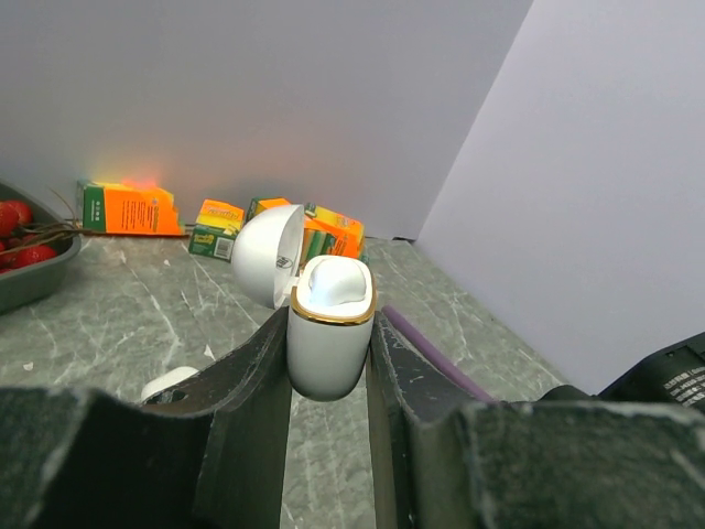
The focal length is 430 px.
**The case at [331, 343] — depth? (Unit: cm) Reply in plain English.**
The distance between the lens and the case at [331, 343] is 10.6 cm.

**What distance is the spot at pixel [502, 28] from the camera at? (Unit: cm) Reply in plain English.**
The camera is separated from the spot at pixel [502, 28] by 87.6 cm.

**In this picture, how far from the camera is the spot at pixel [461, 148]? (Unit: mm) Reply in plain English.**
The camera sees the spot at pixel [461, 148] at a depth of 1011 mm.

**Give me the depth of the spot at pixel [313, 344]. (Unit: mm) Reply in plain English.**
Looking through the camera, the spot at pixel [313, 344] is about 107 mm away.

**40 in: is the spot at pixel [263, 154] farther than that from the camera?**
No.

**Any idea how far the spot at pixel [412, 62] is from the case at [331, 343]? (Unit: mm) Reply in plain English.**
The spot at pixel [412, 62] and the case at [331, 343] are 837 mm apart.

